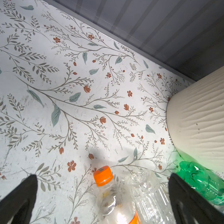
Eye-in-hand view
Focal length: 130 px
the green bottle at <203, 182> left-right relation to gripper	Right
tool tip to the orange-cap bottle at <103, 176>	13 cm
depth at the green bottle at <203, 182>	28 cm
